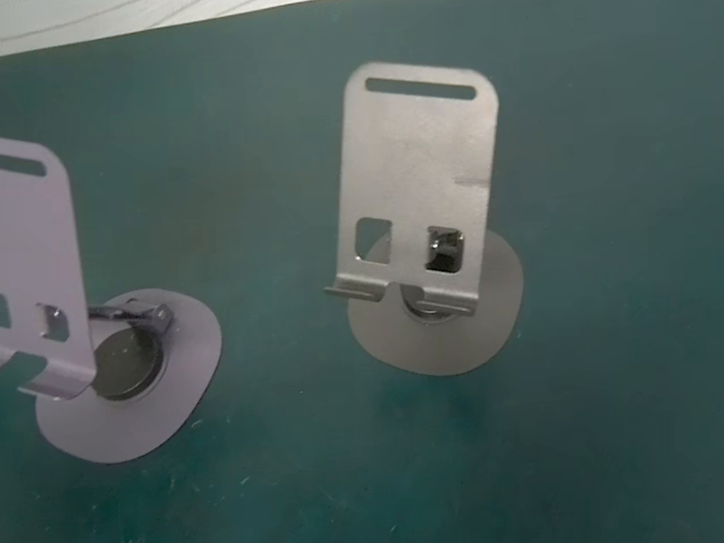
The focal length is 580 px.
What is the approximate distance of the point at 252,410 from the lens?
269 mm

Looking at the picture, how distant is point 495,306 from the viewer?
0.884 feet

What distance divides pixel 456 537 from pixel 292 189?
20.4 centimetres

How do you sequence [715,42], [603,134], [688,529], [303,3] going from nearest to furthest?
[688,529] < [603,134] < [715,42] < [303,3]

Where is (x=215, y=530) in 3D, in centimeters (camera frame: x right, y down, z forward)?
(-5.7, 9.8, 24.1)

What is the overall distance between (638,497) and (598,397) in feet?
0.135

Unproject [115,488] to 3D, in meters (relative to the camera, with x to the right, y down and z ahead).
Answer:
(-0.103, 0.087, 0.261)

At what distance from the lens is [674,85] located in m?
0.332

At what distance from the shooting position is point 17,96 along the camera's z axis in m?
0.454

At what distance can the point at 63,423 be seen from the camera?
285 mm

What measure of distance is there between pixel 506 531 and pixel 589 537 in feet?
0.102

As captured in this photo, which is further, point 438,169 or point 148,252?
point 148,252

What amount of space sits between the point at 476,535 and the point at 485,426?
1.64 inches

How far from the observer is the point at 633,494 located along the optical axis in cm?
21.2

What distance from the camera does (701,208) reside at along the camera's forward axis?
278mm

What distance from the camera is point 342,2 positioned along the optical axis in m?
0.446

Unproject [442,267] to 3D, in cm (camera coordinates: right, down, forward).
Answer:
(3.4, -0.1, 22.8)

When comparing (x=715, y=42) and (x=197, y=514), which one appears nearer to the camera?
(x=197, y=514)

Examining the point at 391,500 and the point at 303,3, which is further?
the point at 303,3

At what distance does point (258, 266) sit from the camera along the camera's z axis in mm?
316

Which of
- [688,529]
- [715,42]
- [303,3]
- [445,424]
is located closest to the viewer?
[688,529]

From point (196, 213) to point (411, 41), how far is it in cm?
18.4

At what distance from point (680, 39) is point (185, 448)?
1.192ft
